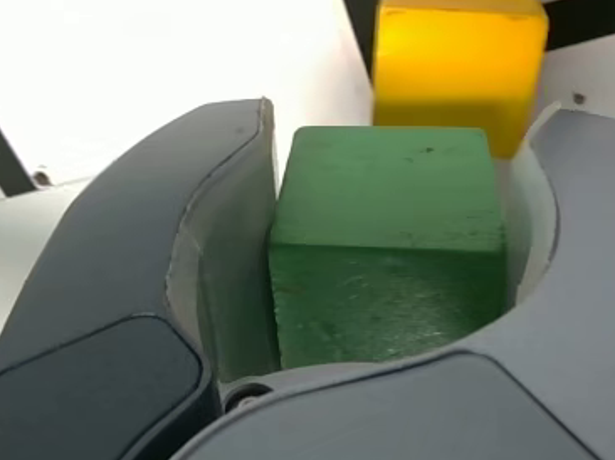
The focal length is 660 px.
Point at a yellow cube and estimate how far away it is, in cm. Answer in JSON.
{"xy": [459, 36], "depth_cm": 16.0}
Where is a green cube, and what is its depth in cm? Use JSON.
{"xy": [385, 249], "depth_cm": 10.4}
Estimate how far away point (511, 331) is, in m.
0.06
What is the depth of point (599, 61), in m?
0.23
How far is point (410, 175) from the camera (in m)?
0.12
